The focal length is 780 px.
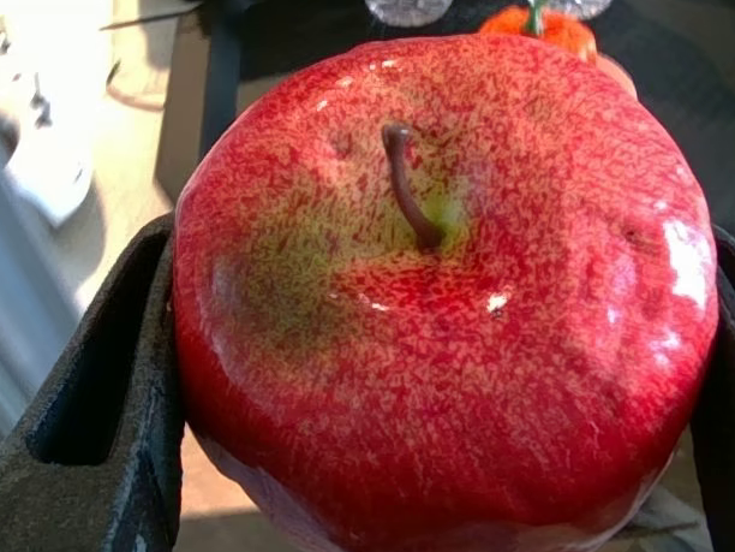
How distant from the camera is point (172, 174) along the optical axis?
0.441 m

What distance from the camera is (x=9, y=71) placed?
0.466 m

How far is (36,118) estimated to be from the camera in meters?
0.437

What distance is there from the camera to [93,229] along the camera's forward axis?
18.16 inches

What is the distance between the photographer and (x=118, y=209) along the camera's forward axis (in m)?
0.472

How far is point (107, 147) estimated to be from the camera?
1.686 feet

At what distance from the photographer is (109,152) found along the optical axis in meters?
0.510

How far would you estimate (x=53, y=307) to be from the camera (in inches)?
13.84

